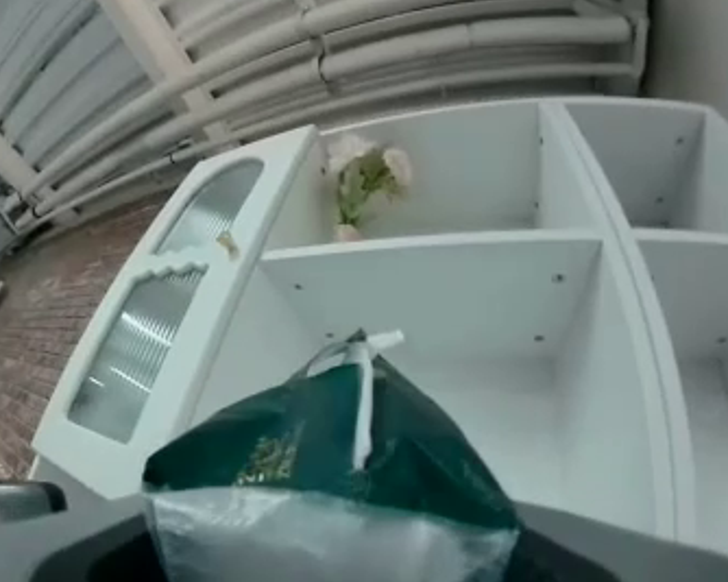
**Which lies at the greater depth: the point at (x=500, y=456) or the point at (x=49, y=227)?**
The point at (x=49, y=227).

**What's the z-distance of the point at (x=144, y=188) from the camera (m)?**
1.67 metres.

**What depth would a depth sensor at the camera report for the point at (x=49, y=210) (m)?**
1.82 metres.

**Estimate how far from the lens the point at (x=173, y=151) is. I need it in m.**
1.44 metres.

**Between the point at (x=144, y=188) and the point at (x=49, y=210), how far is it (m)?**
1.07 metres.

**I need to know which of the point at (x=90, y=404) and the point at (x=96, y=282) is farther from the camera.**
The point at (x=96, y=282).

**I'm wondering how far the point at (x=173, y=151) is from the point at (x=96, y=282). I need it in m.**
0.75 metres.

